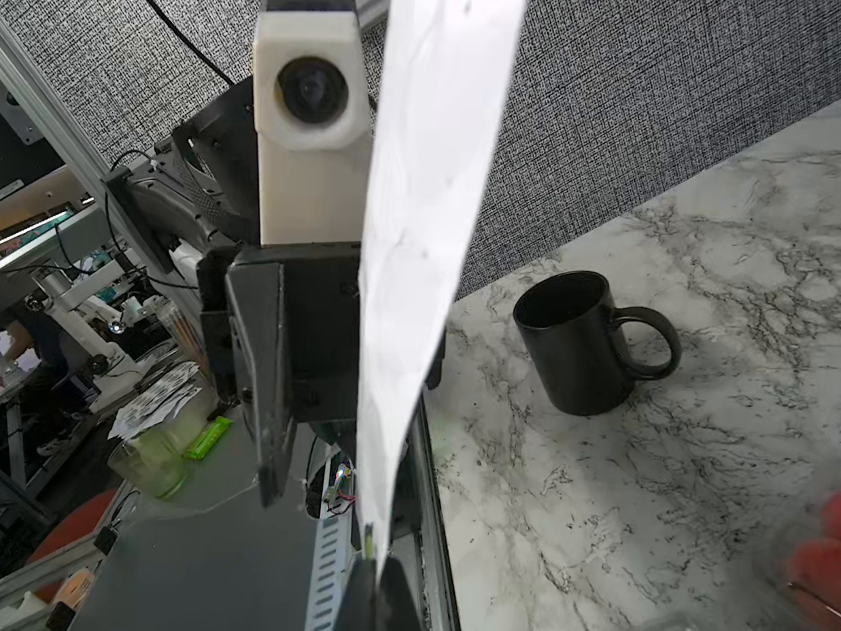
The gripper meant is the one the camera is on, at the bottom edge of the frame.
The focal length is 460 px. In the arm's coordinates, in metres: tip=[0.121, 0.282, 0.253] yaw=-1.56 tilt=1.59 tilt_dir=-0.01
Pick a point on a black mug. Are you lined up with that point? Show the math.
Black mug: pixel (582, 344)
Where the gripper would land, going straight down: below the image
Error right in the image ≈ 0.111 m
Error up in the image ≈ 0.288 m
Image right, in the arm's axes = (cos(yaw), sin(yaw)) = (cos(-1.56), sin(-1.56)) = (0.011, -1.000)
Image up, in the arm's axes = (-sin(yaw), cos(yaw)) = (1.000, 0.011)
Move = error right × image right + error up × image up = 0.111 × (0.011, -1.000) + 0.288 × (1.000, 0.011) = (0.289, -0.108) m
Goal = tip + move = (0.121, 0.282) + (0.289, -0.108) = (0.410, 0.174) m
Distance to move = √(0.289² + (-0.108)²) = 0.309 m
Lined up (within 0.02 m)? 0.309 ≥ 0.02, so no
